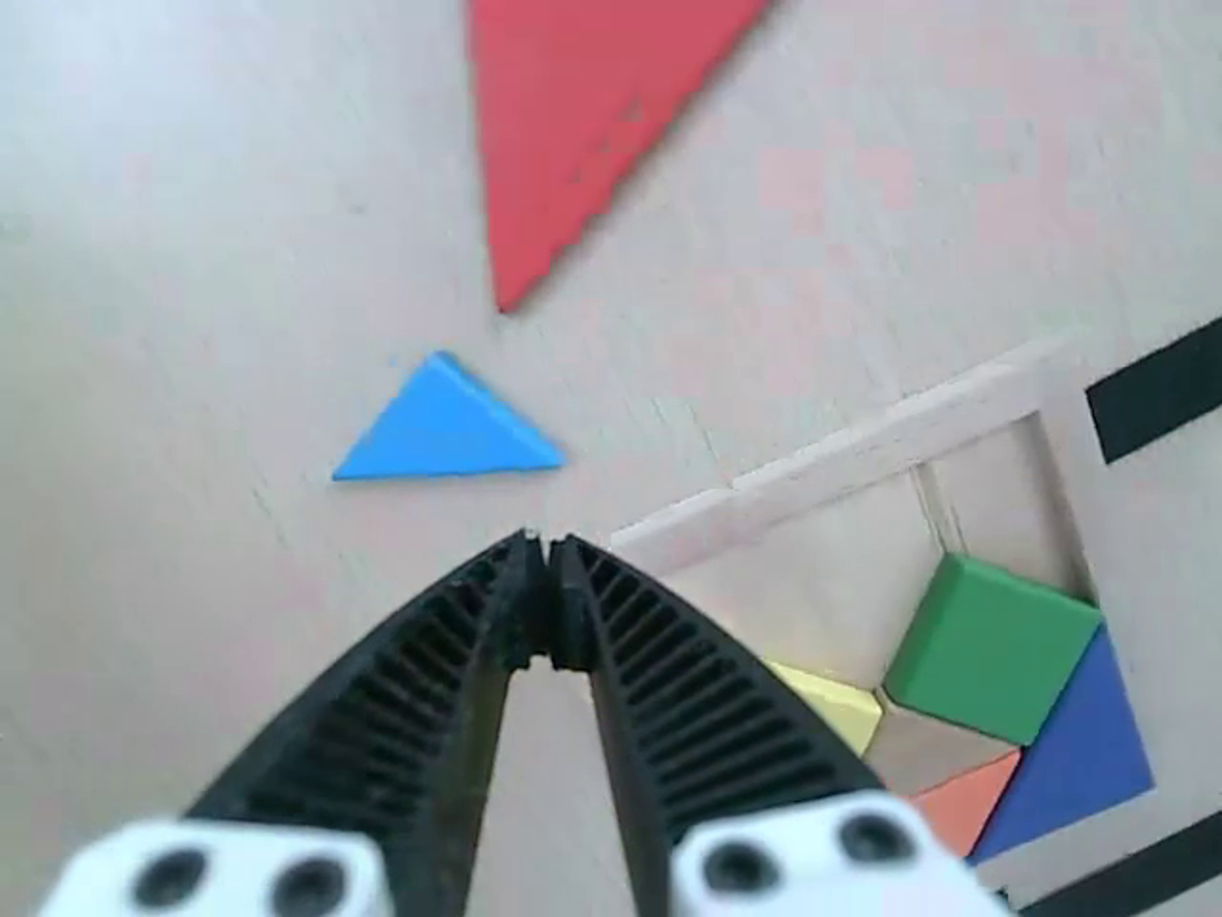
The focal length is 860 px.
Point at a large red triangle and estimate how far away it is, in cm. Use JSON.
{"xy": [583, 106], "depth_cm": 16.5}
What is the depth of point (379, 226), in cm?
17.3
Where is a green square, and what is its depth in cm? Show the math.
Position in the image: (991, 644)
Edges: (913, 618), (1062, 687)
Size in pixels = sqrt((1062 - 913)^2 + (687 - 618)^2) = 164 px
True size: about 4.0 cm
Depth = focal length * true size / size in pixels = 860 * 4.0 / 164 = 21.0 cm
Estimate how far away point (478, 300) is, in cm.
17.8
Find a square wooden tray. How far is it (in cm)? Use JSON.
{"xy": [841, 461], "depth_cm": 19.1}
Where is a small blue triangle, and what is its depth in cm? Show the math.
Position in the image: (449, 426)
Edges: (443, 352), (449, 474)
Size in pixels = sqrt((449 - 443)^2 + (474 - 352)^2) = 122 px
True size: about 2.5 cm
Depth = focal length * true size / size in pixels = 860 * 2.5 / 122 = 17.6 cm
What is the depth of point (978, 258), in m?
0.183
